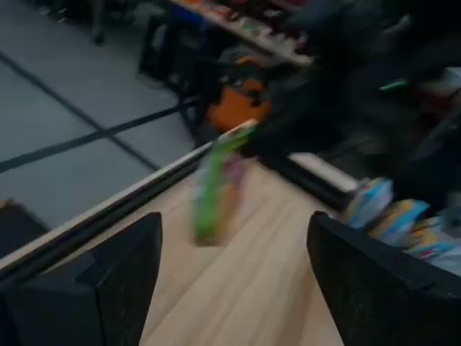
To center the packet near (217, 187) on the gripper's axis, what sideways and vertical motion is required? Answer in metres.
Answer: left 0.006 meters, then down 0.045 meters
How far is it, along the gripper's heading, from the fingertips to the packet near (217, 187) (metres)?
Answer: 0.150 meters
